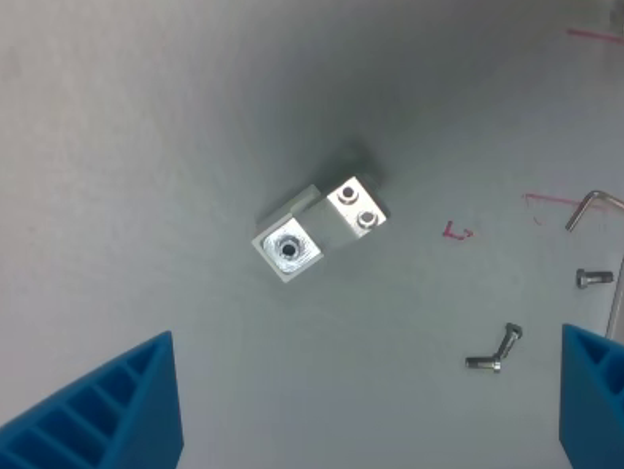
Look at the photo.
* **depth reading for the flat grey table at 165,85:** 330mm
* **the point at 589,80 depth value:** 325mm
